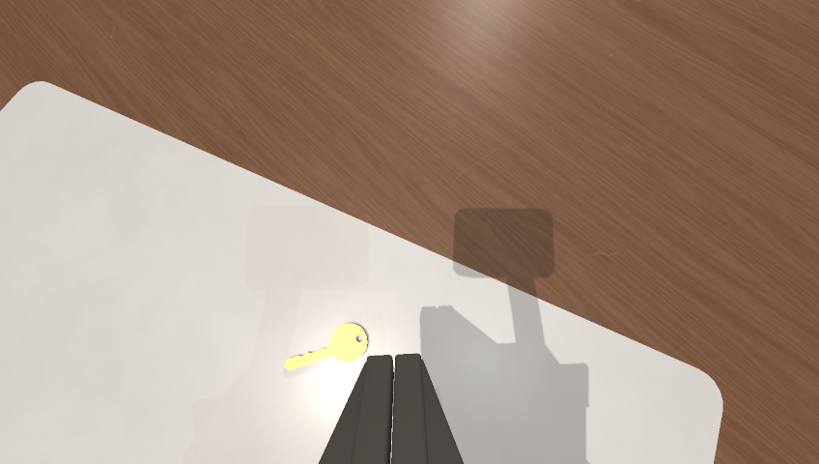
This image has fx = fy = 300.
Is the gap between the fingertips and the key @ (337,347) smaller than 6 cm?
No
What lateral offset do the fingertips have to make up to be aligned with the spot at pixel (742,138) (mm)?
Right: 241 mm
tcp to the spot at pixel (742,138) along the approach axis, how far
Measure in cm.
13.6 cm
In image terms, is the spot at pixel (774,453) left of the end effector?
No
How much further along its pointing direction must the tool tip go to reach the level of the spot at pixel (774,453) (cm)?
2.9 cm
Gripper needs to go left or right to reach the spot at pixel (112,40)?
Left
